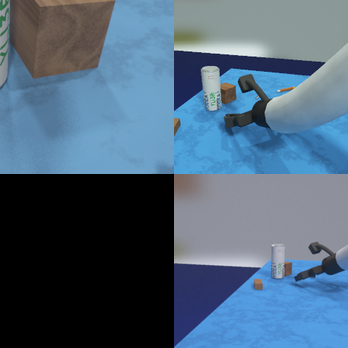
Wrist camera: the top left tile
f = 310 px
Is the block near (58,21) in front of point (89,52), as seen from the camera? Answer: Yes
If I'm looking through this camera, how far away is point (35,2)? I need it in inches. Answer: Close to 7.1in.
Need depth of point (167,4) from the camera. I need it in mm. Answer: Close to 351mm.
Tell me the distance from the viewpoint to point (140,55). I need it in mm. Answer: About 257mm from the camera.
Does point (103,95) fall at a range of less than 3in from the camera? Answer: No
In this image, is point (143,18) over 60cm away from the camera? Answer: No
